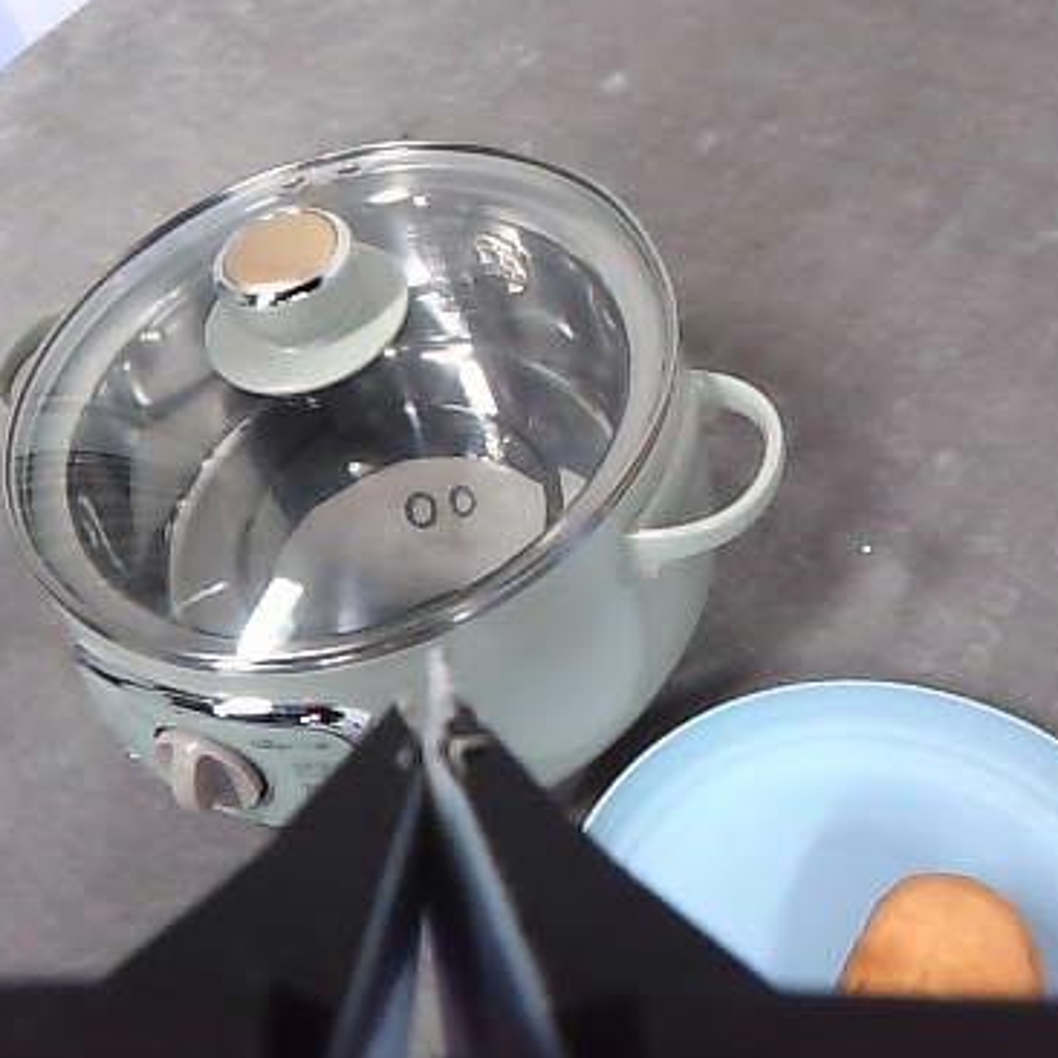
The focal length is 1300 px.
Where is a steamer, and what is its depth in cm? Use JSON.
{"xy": [354, 443], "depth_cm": 55.6}
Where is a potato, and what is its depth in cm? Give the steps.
Position in the image: (943, 940)
Opposite edges: (861, 933), (1034, 938)
Apparent size = sqrt((1034 - 861)^2 + (938 - 933)^2) = 173 px
True size ≈ 4.6 cm
Distance from the camera = focal length * true size / apparent size = 1300 * 4.6 / 173 = 34.6 cm
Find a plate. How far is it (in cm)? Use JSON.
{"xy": [755, 836], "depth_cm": 44.6}
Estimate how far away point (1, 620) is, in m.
0.598
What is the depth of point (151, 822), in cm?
51.4
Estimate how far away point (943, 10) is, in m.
0.709
